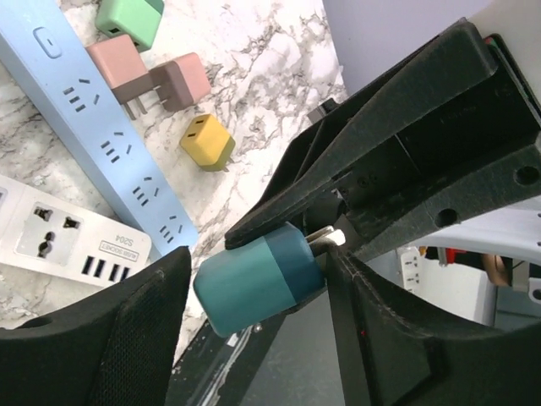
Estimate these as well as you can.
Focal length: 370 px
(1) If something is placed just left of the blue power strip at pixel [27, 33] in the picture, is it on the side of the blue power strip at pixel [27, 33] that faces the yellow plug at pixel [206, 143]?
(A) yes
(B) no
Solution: B
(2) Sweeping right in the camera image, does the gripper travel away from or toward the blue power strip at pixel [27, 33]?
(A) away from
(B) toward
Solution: A
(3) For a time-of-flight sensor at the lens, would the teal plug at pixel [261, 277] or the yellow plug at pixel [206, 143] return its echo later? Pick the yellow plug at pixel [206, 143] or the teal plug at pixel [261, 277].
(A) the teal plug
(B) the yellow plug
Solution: B
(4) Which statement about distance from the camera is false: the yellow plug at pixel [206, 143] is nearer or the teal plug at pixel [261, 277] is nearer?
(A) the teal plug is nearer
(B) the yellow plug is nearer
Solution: B
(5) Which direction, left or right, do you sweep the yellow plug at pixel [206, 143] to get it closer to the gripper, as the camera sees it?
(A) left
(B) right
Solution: B
